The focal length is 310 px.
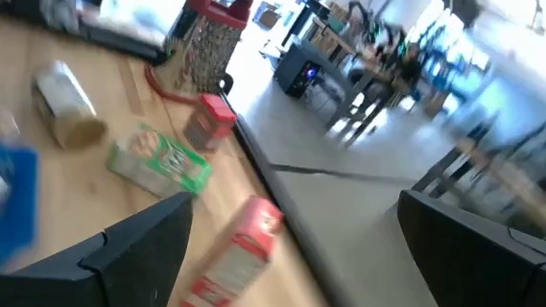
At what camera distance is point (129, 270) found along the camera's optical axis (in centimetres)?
6.8

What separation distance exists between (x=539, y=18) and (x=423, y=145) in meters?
1.971

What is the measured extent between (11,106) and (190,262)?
12.25 inches

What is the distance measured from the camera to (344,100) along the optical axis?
341.3 cm

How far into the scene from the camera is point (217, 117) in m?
0.517

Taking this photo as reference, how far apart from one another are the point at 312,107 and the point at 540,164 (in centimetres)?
221.3

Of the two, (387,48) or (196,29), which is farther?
(387,48)

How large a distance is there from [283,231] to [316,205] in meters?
1.805

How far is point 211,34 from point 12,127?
1.204 feet

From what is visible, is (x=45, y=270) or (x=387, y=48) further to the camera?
(x=387, y=48)

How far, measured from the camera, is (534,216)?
2514 millimetres

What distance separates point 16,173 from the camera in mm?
307

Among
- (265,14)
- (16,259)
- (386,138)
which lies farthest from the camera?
(265,14)

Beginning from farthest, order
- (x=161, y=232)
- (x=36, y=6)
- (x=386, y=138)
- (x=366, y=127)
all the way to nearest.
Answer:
(x=386, y=138) → (x=366, y=127) → (x=36, y=6) → (x=161, y=232)

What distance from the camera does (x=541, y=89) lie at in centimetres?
348.6

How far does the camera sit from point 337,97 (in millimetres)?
3617

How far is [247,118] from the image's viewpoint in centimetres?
270.5

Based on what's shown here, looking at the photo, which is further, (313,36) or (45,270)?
(313,36)

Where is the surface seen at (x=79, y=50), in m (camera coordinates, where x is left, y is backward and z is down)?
(0.365, -0.586, -0.195)

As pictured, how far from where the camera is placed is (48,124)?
39.4 centimetres

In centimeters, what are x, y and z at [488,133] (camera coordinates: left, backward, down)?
(-256.8, -366.9, -23.5)

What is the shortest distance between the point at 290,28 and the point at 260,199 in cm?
456.3

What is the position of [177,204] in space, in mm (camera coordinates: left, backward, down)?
(29, -94, 15)
